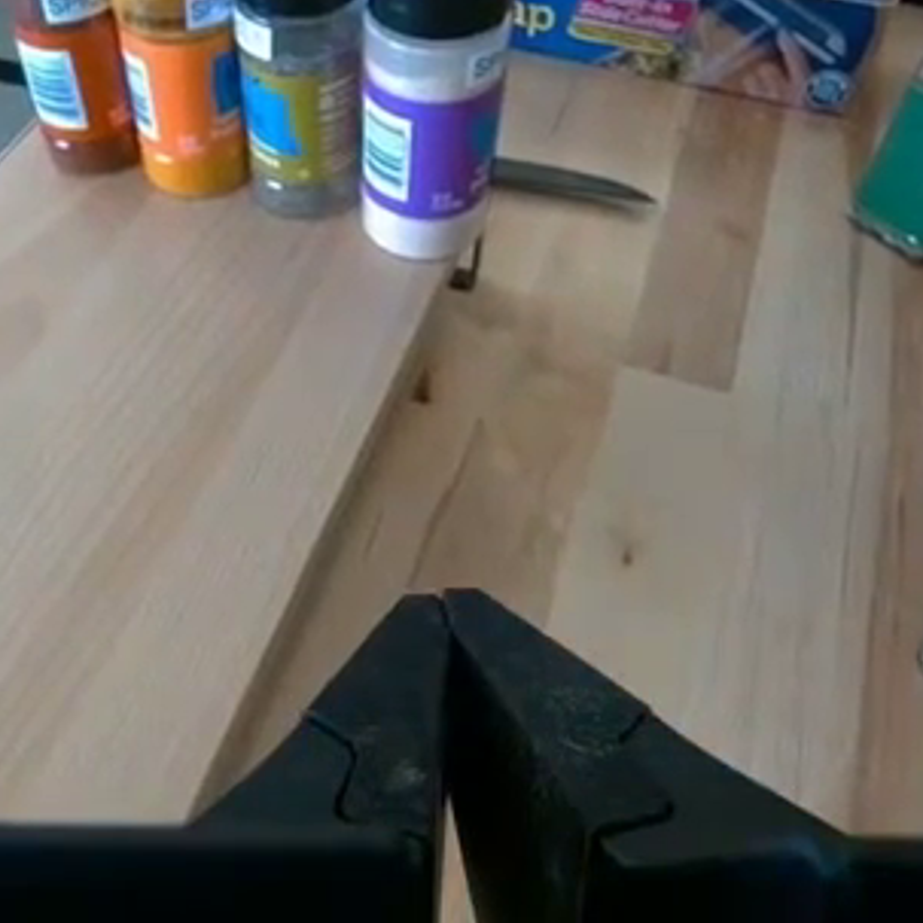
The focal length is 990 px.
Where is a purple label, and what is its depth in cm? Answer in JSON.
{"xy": [431, 138], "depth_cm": 32.7}
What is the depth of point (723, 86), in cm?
50.1
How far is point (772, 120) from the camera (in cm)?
48.9
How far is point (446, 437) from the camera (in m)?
0.376
